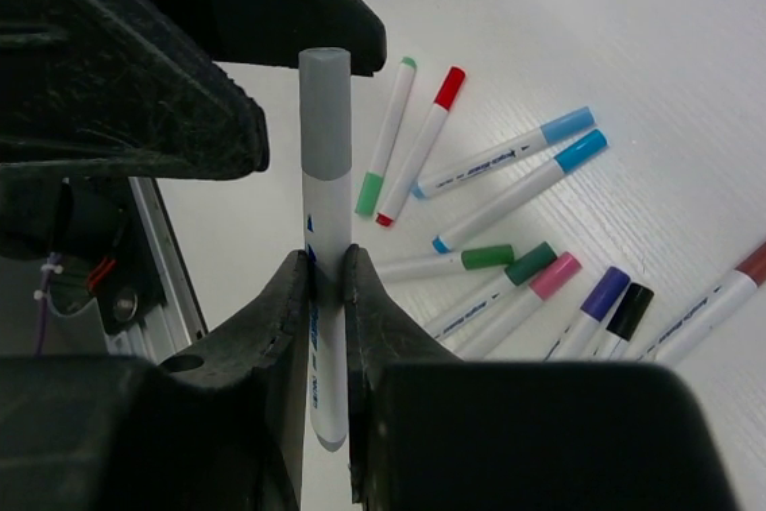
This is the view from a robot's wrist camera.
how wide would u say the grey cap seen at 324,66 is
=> 0.012 m.
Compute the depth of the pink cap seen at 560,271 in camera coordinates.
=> 0.304 m.
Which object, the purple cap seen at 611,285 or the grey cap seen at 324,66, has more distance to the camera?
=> The purple cap.
